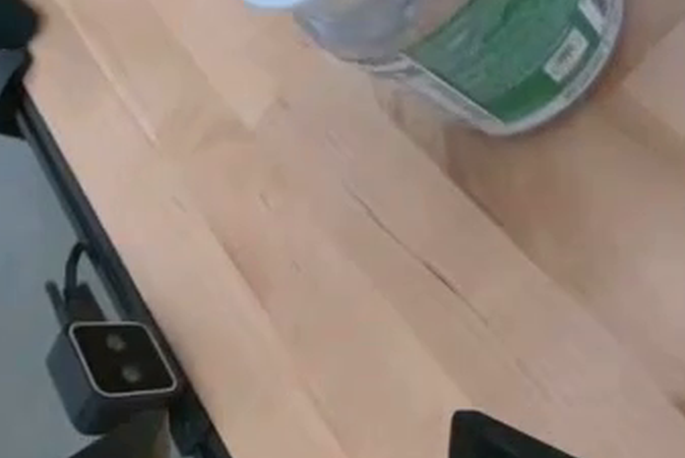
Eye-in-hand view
Horizontally, the bottle near 464,11 is offset from the gripper to the right.
The forward offset of the bottle near 464,11 from the gripper's fingertips along the approach axis is 2.5 in.
The gripper's vertical error to the bottle near 464,11, expressed in its own frame, is 2.7 in up.
